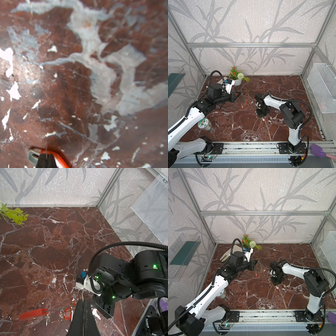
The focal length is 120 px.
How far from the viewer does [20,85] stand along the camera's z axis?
69 millimetres

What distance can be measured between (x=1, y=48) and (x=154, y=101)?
3.46 inches

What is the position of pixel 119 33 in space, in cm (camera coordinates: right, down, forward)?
(1.4, -2.1, 6.3)

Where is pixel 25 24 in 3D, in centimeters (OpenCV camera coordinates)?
(-2.9, -2.8, 5.5)

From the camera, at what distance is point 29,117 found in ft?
0.267

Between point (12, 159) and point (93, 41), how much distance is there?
12.5 cm

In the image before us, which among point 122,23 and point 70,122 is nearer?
point 122,23

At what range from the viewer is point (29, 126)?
8.6 cm

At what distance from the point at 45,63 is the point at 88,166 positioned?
91 mm

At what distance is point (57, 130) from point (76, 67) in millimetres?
48

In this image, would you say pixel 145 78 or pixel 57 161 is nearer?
pixel 145 78

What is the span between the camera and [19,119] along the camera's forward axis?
0.082m

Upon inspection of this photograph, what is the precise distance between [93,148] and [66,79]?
0.058m

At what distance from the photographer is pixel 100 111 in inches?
3.22

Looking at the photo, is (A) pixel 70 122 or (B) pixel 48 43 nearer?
(B) pixel 48 43

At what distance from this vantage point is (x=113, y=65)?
69mm

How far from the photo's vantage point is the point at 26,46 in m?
0.060

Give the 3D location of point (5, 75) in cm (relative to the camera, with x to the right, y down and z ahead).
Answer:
(-4.8, -0.6, 6.6)

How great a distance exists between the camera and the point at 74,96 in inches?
2.98

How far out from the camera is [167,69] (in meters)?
0.072
